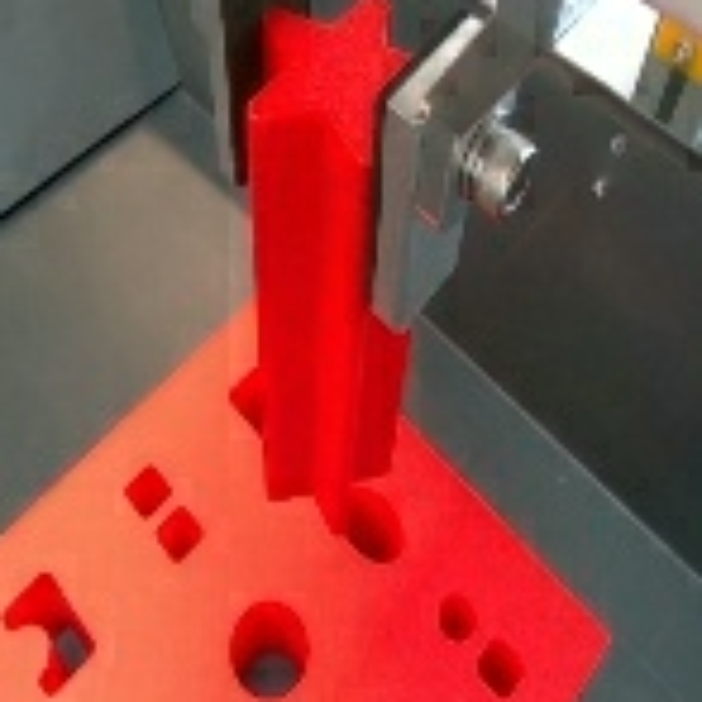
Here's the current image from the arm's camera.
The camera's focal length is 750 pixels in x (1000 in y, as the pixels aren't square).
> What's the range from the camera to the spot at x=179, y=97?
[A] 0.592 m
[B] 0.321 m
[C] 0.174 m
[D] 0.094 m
A
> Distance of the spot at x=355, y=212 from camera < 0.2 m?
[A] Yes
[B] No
A
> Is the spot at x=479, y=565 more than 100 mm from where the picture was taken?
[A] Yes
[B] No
A
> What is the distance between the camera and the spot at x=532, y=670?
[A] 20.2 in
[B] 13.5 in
B
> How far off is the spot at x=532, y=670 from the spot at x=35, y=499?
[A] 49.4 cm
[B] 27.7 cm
B
